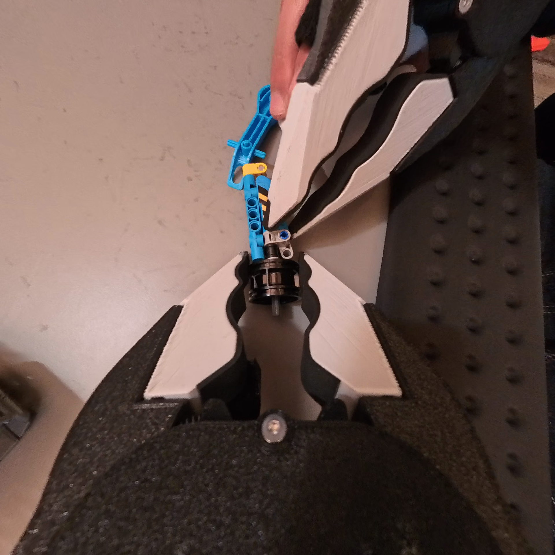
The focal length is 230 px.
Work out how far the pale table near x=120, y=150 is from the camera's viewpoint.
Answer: 16.8 centimeters
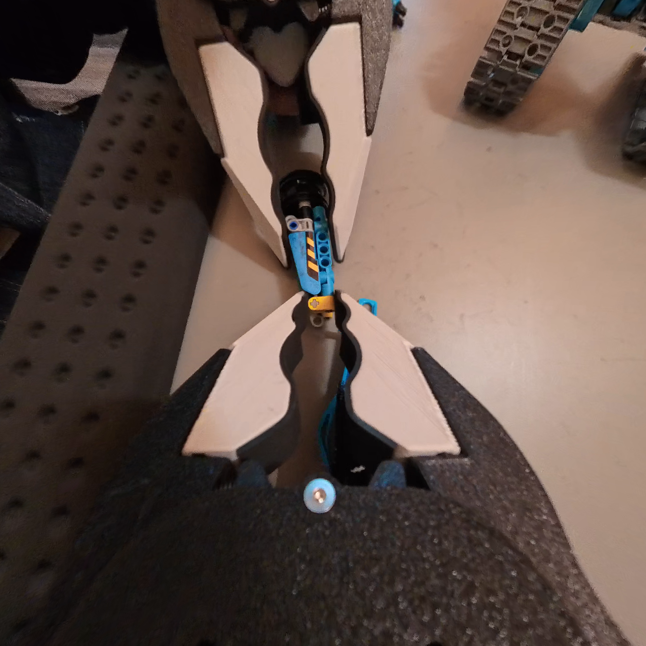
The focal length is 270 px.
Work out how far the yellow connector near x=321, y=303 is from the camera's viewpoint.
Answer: 14.7 centimeters
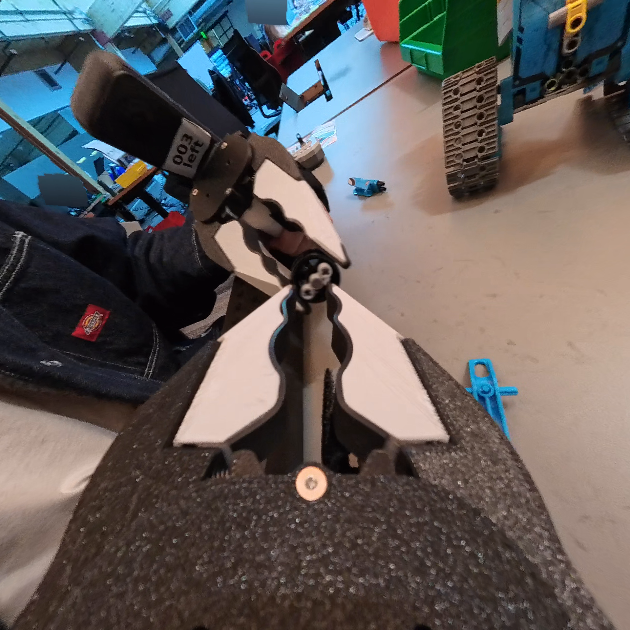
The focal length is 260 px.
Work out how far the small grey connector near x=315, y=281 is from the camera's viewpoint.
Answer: 15.2 centimeters
